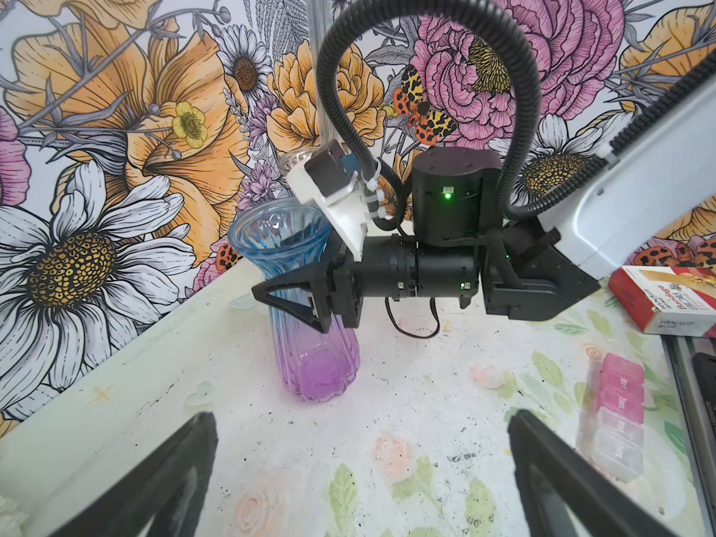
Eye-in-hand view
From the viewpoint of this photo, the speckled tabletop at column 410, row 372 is 41.9 cm away.
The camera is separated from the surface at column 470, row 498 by 30.9 cm.
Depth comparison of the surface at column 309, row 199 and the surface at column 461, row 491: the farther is the surface at column 461, row 491.
